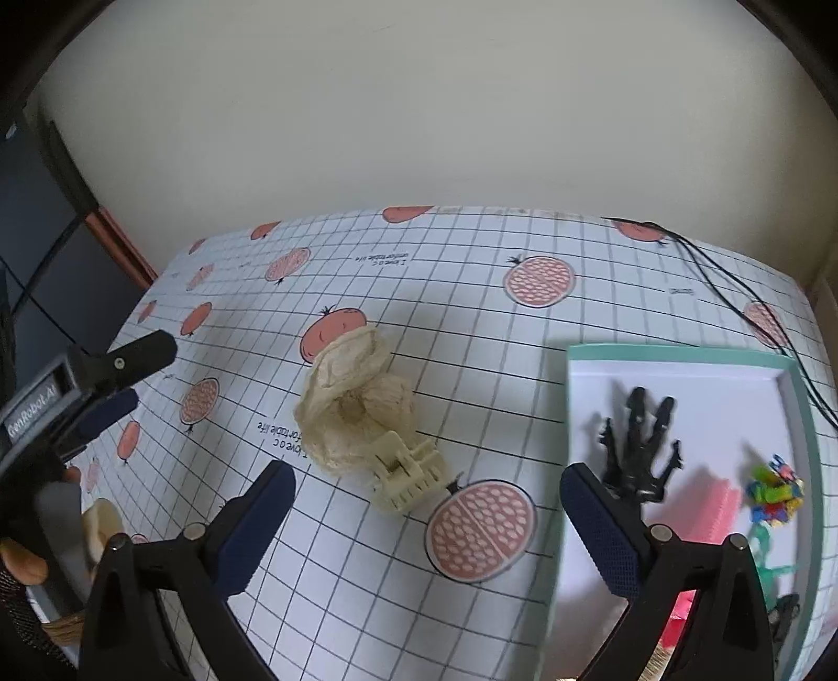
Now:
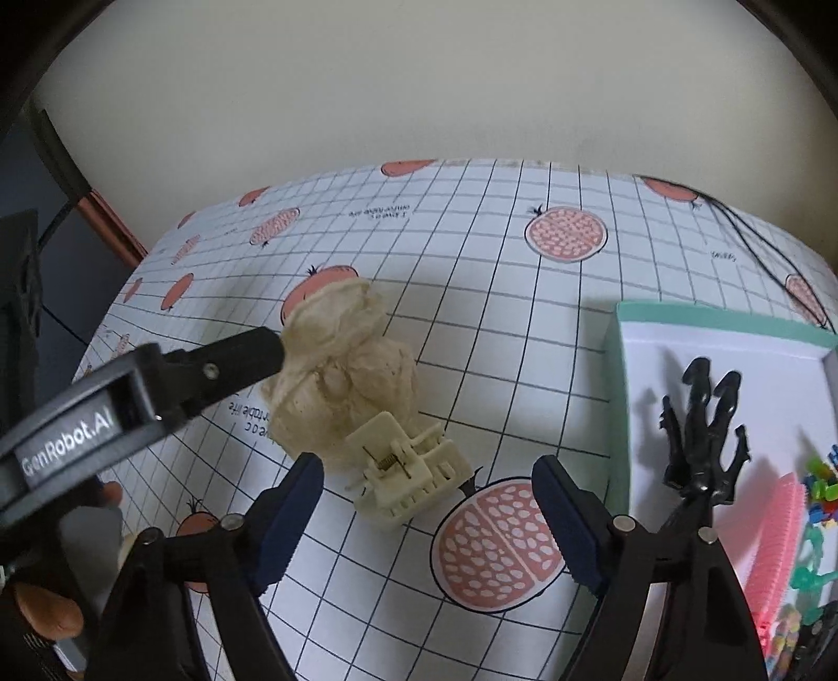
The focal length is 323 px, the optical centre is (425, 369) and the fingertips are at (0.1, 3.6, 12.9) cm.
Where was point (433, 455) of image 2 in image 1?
[425, 462]
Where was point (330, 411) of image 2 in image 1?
[348, 430]
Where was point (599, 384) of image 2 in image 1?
[556, 409]
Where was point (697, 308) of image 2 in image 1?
[646, 345]
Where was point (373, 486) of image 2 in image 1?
[382, 485]
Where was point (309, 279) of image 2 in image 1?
[323, 318]
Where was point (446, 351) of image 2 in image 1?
[437, 384]
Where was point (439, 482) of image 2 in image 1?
[430, 482]
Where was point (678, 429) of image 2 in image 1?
[614, 444]
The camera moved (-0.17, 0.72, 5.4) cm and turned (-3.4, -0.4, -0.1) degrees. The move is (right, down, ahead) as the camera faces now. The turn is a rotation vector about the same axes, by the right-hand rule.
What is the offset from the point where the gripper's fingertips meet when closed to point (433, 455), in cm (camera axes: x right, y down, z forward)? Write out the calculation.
In image 1: (425, 462)
Lens distortion: small
Corrected for the turn = (425, 462) rotated by (3.4, 0.4, 0.1) degrees = (427, 442)
Shift in y = 442 − 455 = -13 px
Pixels from centre = 442 − 369 = 73 px
Depth = (focal length × move down − pixels from centre × move ahead) ÷ shift = (323 × 0.72 − 73 × 5.4) ÷ (-13) = (232.56 − 394.2) ÷ (-13) = -161.64 ÷ (-13) = 12.4 cm
Right of the camera = (x − centre x) × depth ÷ focal length = (433 − 425) × 12.4 ÷ 323 = 0.3 cm
Down from the camera = (y − centre y) × depth ÷ focal length = (455 − 369) × 12.4 ÷ 323 = 3.3 cm
From the fingertips = (right, down, depth) − fingertips = (0.3, 3.3, 12.4) − (0.1, 3.6, 12.9) = (0.2, -0.3, -0.5) cm
If I closed now, would that point be between the fingertips? yes
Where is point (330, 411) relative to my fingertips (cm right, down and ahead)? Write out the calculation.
In image 1: (348, 430)
Lens distortion: small
Corrected for the turn = (348, 430) rotated by (3.4, 0.4, 0.1) degrees = (351, 410)
Shift in x = 351 − 330 = 21 px
Pixels from centre = 351 − 425 = -74 px
Depth = (focal length × move right − pixels from centre × move ahead) ÷ shift = (323 × (-0.17) − (-74) × 5.4) ÷ 21 = (-54.91 − (-399.6)) ÷ 21 = 344.69 ÷ 21 = 16.4 cm
Right of the camera ≈ -5.0 cm
Down from the camera ≈ 2.2 cm
From the fingertips = (right, down, depth) − fingertips = (-5.0, 2.2, 16.4) − (0.1, 3.6, 12.9) = (-5.1, -1.4, 3.5) cm
If I closed now, would that point be between the fingertips? no
